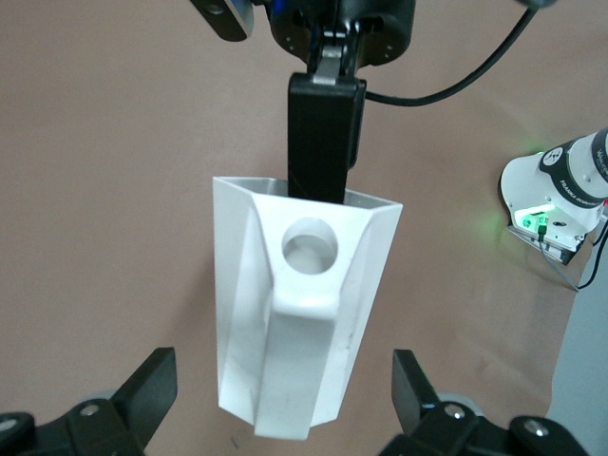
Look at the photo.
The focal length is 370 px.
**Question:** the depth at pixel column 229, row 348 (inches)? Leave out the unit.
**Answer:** 8.6

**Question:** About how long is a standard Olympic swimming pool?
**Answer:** It is 50 metres long.

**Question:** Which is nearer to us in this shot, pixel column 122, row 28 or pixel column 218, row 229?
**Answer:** pixel column 218, row 229

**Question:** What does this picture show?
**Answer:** A white, angular, tapered object with a round hole sits below a black robot part over a brownish surface, with two black gripper fingers at the bottom and a white robot base with a green light at the right.

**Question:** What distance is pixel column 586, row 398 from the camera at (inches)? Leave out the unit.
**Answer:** 28.1

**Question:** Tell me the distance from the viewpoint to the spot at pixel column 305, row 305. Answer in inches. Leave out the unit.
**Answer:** 6.7

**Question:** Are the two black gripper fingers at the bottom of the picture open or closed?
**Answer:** They are open, with a wide gap between them.

